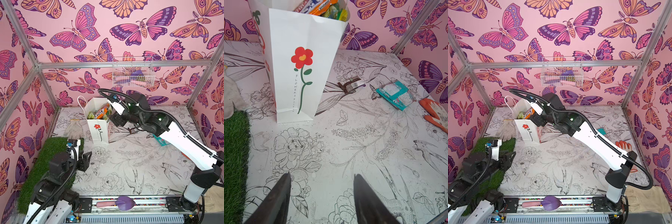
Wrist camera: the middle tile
To aim the arm at the paper bag at <292, 38>, jog it 41 mm left and 92 mm up.
For the fingertips to be even with the paper bag at <292, 38>, the arm must advance 157 mm.
